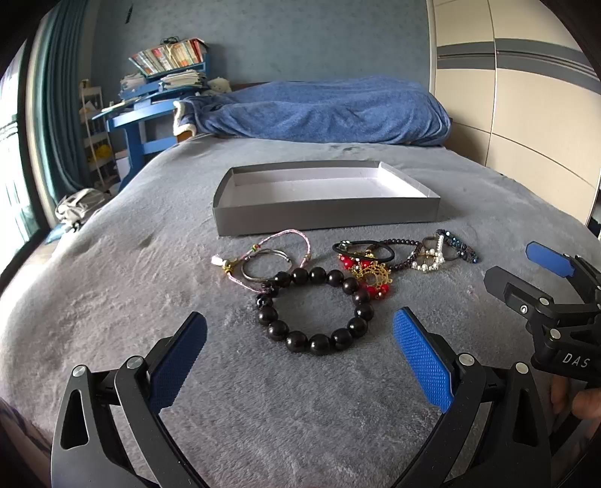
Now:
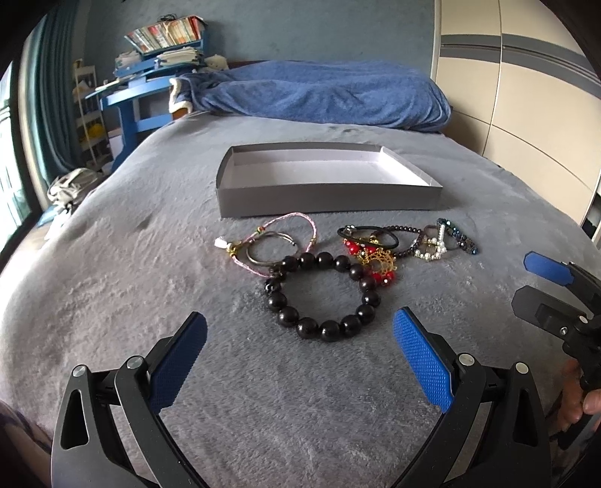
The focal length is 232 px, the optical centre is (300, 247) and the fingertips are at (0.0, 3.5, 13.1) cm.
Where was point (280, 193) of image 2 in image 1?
[278, 210]
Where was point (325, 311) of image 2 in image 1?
[317, 325]
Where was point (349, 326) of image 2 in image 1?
[340, 339]
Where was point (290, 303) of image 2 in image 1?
[280, 317]
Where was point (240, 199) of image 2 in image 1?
[237, 217]
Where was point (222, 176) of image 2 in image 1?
[221, 196]
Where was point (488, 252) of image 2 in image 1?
[490, 259]
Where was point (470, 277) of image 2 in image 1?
[471, 286]
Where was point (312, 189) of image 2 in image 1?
[310, 205]
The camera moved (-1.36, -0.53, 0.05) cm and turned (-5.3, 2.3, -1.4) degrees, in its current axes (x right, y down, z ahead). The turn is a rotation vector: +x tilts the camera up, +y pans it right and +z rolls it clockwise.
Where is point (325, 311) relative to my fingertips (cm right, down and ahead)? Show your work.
In image 1: (317, 325)
Lens distortion: small
Without the rotation = (317, 325) rotated by (5.3, -2.3, 1.4) degrees = (306, 302)
Disparity in x = 306 − 325 = -19 px
Pixels from centre = 306 − 300 = 6 px
Depth = (focal length × move right − pixels from centre × move ahead) / disparity = (232 × (-1.36) − 6 × 0.05) / (-19) = (-315.52 − 0.3) / (-19) = -315.82 / (-19) = 16.6 cm
Right of the camera = (x − centre x) × depth / focal length = (325 − 300) × 16.6 / 232 = 1.8 cm
Down from the camera = (y − centre y) × depth / focal length = (311 − 247) × 16.6 / 232 = 4.6 cm
Offset = (right, down, depth) − fingertips = (1.8, 4.6, 16.6) − (0.0, 3.5, 13.1) = (1.8, 1.1, 3.5) cm
If I closed now, would that point be between the fingertips? no
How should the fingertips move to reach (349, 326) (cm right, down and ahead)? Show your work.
In image 1: (340, 339)
Lens distortion: small
Without the rotation = (340, 339) rotated by (5.3, -2.3, 1.4) degrees = (327, 315)
Disparity in x = 327 − 349 = -22 px
Pixels from centre = 327 − 300 = 27 px
Depth = (focal length × move right − pixels from centre × move ahead) / disparity = (232 × (-1.36) − 27 × 0.05) / (-22) = (-315.52 − 1.35) / (-22) = -316.87 / (-22) = 14.4 cm
Right of the camera ≈ 3.2 cm
Down from the camera ≈ 5.1 cm
Offset = (right, down, depth) − fingertips = (3.2, 5.1, 14.4) − (0.0, 3.5, 13.1) = (3.2, 1.6, 1.3) cm
If I closed now, would that point be between the fingertips? no
